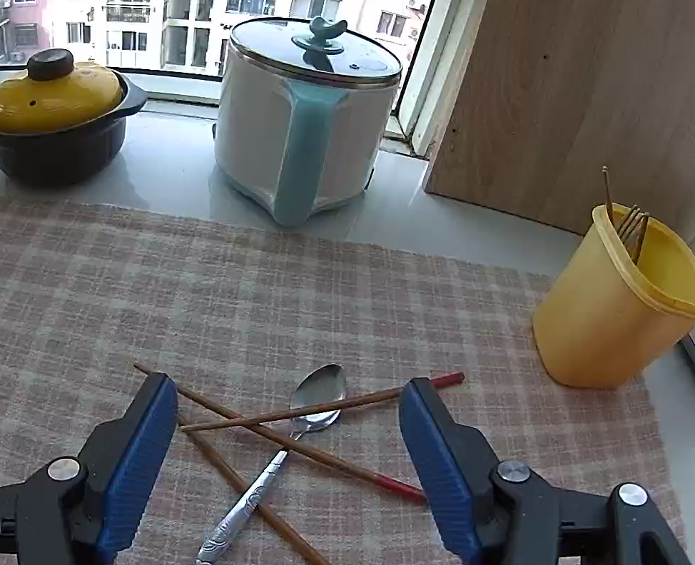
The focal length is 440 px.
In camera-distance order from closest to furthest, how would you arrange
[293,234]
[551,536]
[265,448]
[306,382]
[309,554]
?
[551,536]
[309,554]
[265,448]
[306,382]
[293,234]

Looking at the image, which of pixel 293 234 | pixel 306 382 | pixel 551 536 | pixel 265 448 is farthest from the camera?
pixel 293 234

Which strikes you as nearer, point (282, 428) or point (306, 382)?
point (282, 428)

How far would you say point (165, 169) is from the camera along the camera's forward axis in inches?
16.65

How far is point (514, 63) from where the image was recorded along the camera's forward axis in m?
0.422

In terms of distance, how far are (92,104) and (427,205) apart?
377mm

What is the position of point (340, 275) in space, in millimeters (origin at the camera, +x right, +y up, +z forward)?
(-6, 6, 384)

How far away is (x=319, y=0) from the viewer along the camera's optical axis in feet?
1.541

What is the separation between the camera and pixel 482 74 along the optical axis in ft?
1.413

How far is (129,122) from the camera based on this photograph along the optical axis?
46.6 centimetres

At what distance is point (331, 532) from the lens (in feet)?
0.790

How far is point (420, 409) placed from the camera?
4.01 inches

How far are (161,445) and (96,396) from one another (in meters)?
0.199

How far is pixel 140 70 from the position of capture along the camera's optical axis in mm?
503

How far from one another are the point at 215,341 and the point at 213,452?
0.086m

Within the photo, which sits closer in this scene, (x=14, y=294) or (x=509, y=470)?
(x=509, y=470)

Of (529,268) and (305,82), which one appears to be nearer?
(305,82)

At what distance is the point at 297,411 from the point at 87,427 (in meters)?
0.138

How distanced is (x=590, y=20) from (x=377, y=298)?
0.408 metres

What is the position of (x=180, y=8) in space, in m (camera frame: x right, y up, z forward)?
(-0.203, 0.353, 0.454)

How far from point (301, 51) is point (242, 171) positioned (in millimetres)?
126

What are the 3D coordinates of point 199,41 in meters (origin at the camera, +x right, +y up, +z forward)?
(-0.186, 0.318, 0.492)

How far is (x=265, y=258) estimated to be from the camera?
1.227ft
